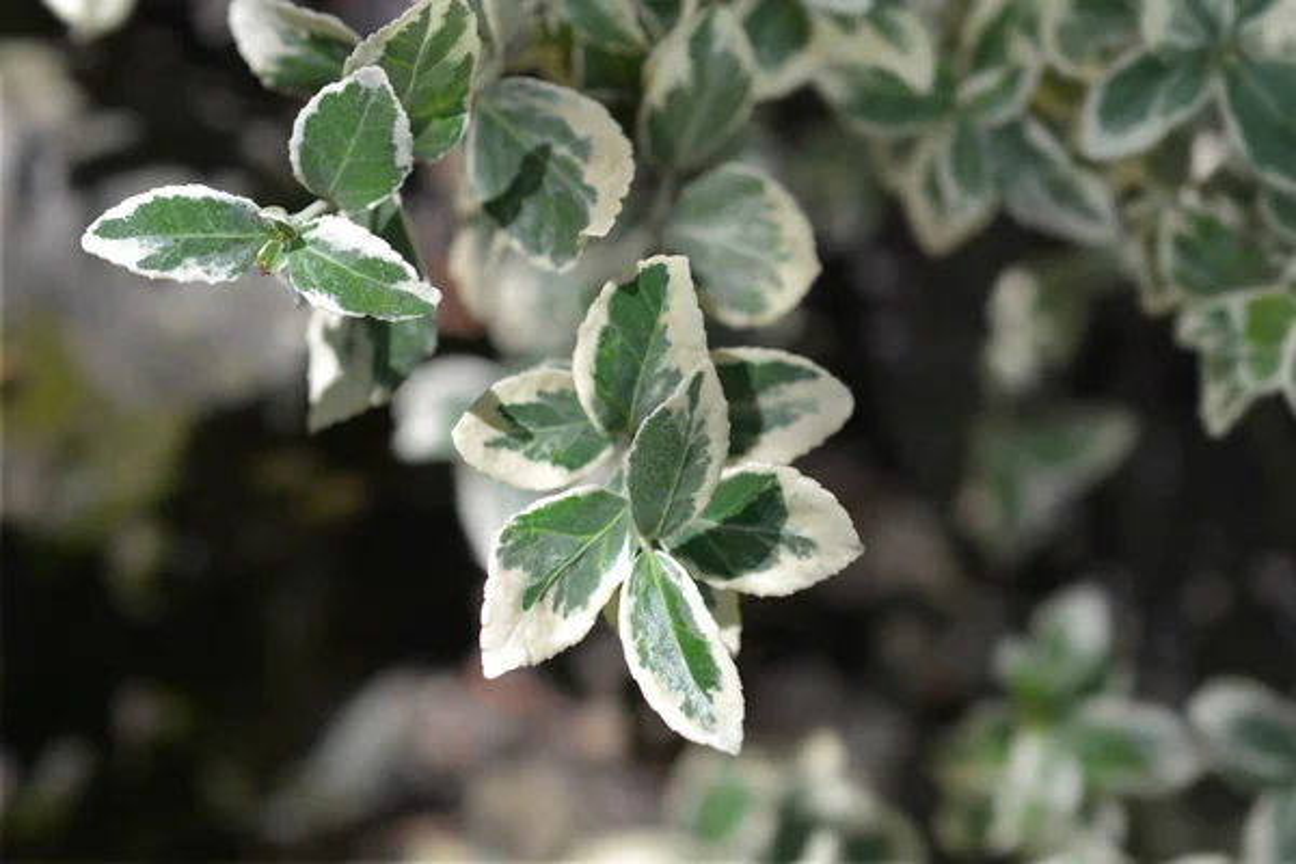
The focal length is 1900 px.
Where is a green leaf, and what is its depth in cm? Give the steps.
Location: (679, 655)
Edge pixels: (638, 560), (726, 752)
Apparent span = sqrt((726 - 638)**2 + (752 - 560)**2) = 211 px
Real span ~ 2.6 cm
Distance = focal length * real span / apparent span = 1900 * 2.6 / 211 = 23.4 cm
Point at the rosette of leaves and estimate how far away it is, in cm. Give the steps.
Location: (657, 495)
Edge pixels: (649, 703), (675, 258)
Apparent span = sqrt((675 - 649)**2 + (703 - 258)**2) = 446 px
Real span ~ 5.7 cm
Distance = focal length * real span / apparent span = 1900 * 5.7 / 446 = 24.3 cm
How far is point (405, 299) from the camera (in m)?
0.223
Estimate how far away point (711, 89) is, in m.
0.280
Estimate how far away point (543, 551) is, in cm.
23.7
